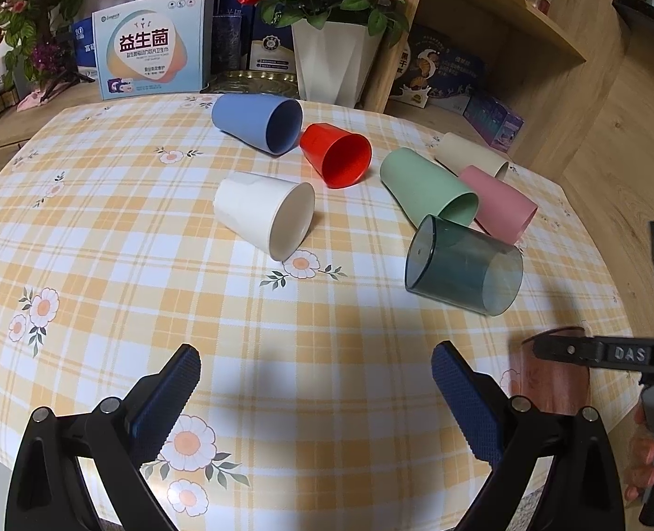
**For my depth test, please say which of the pink cup at [499, 202] and the white cup at [265, 213] is the farther object. Reply in plain English.**
Between the pink cup at [499, 202] and the white cup at [265, 213], the one lying at greater depth is the pink cup.

**From where this photo was taken, how far away is the red cup at [337, 160]? Reply in plain English.**
In camera coordinates, the red cup at [337, 160] has a depth of 32.0 cm.

**how far apart the point at [324, 449] and the blue cup at [258, 122]
Reply in plain English.**
The 3D distance between the point at [324, 449] and the blue cup at [258, 122] comes to 30.8 cm.

**Along the viewing direction, how far away is the blue cup at [258, 122]? Reply in plain English.**
The distance from the camera to the blue cup at [258, 122] comes out to 28.0 cm.

**Say the depth of the green cup at [429, 192]. Reply in plain English.**
The green cup at [429, 192] sits 25.4 cm from the camera.

